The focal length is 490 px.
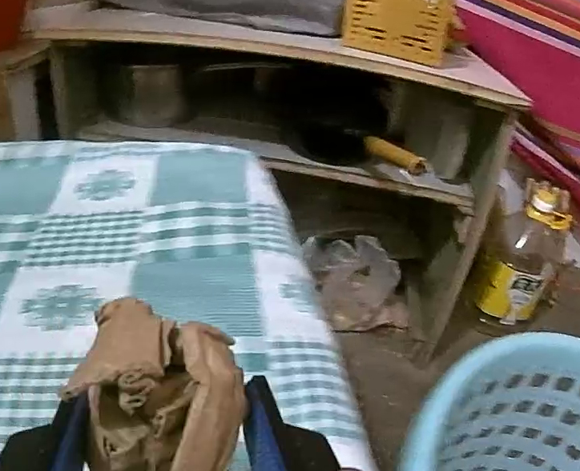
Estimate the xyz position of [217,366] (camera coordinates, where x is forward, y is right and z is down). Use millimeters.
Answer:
(101, -15, 28)

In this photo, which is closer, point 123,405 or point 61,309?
point 123,405

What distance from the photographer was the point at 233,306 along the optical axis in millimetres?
291

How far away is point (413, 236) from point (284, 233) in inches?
28.69

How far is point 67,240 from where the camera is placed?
328mm

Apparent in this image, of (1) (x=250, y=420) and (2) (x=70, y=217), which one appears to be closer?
(1) (x=250, y=420)

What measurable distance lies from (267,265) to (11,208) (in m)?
0.214

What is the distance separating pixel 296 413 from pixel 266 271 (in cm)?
11.3

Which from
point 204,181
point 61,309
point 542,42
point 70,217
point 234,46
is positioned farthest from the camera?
point 542,42

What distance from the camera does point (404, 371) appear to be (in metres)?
0.928

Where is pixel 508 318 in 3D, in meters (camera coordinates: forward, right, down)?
(1.037, 0.506, 0.177)

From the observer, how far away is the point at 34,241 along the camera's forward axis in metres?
0.321

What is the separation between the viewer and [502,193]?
1.145 meters

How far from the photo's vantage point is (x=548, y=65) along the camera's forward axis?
3.128 ft

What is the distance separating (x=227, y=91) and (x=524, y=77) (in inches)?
26.06

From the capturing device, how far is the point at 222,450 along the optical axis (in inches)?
3.74

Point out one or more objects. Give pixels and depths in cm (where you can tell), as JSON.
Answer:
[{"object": "bottle", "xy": [520, 256], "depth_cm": 99.5}, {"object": "low cabinet", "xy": [275, 56]}, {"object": "crumpled brown paper wad", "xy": [163, 416], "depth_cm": 9.2}]

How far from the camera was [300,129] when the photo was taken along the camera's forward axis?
2.665 ft
